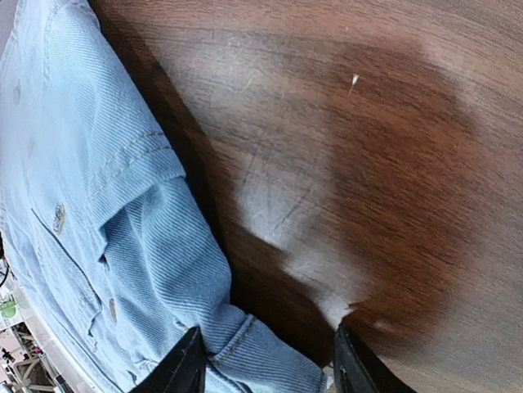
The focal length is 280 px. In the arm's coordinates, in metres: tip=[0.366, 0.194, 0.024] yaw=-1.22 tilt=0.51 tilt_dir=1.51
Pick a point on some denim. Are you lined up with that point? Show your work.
Denim: at (115, 257)
Where the gripper would land: (270, 343)
Error right in the image: about -0.065 m
Error up in the image: about 0.027 m
Image right, in the arm's axes = (cos(yaw), sin(yaw)) = (cos(-1.22), sin(-1.22)) = (0.344, -0.939)
Image up, in the arm's axes = (-sin(yaw), cos(yaw)) = (0.939, 0.344)
Move = error right * image right + error up * image up = -0.065 * (0.344, -0.939) + 0.027 * (0.939, 0.344) = (0.003, 0.070) m
Goal = tip + move = (0.366, 0.194) + (0.003, 0.070) = (0.369, 0.264) m
Length of the move = sqrt(0.003^2 + 0.070^2) = 0.070 m
Lined up (within 0.02 m)? 0.070 >= 0.02, so no
